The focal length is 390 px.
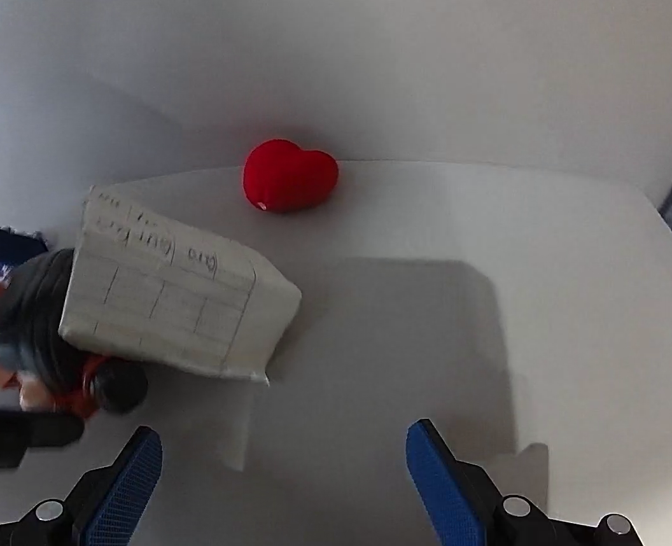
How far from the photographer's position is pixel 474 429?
0.130m

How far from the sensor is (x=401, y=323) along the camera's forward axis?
0.519 ft

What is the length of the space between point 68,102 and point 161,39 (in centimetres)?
6.8

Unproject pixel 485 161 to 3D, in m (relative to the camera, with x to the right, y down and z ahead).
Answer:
(0.098, -0.074, 0.236)

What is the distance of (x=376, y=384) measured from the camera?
0.140 meters

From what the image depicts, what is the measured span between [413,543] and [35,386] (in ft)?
0.452

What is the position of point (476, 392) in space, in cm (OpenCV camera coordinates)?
(5.5, 4.4, 14.0)

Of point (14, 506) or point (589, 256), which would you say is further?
point (589, 256)

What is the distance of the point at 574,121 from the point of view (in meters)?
0.213

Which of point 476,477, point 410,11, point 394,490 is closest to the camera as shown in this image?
point 476,477

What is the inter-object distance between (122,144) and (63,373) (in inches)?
6.10

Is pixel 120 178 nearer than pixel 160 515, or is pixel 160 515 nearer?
pixel 160 515

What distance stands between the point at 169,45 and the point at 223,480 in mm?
201

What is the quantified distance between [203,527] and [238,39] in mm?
214

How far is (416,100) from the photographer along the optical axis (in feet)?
0.665

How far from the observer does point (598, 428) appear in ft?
0.421

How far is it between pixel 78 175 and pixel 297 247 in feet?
0.512

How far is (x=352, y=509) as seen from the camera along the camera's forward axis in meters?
0.112

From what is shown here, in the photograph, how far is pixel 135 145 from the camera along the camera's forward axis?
7.98 inches

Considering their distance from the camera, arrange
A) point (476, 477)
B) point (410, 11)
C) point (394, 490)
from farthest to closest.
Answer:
1. point (410, 11)
2. point (394, 490)
3. point (476, 477)

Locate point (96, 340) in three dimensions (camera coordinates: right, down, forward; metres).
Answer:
(-0.071, 0.019, 0.100)

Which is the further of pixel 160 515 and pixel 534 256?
pixel 534 256

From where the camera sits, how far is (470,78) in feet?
0.639
